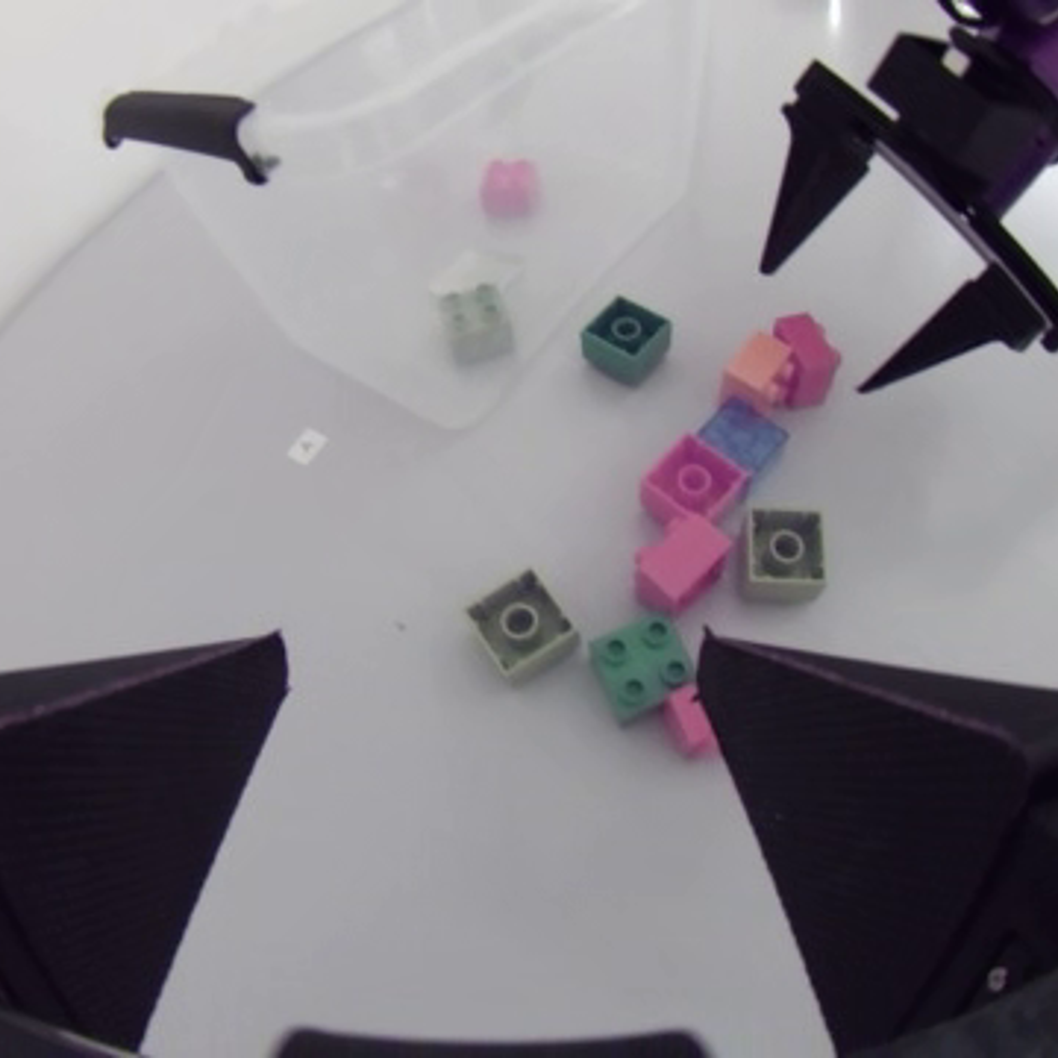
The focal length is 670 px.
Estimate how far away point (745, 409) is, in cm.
27.1
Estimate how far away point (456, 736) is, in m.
0.240
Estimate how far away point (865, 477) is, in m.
0.265
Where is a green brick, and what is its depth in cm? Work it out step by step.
Pixel: (639, 656)
Edge pixels: (602, 686), (684, 645)
Apparent size = sqrt((684 - 602)^2 + (686 - 645)^2) = 92 px
Actual size: about 3.3 cm
Depth = focal length * actual size / apparent size = 670 * 3.3 / 92 = 24.0 cm
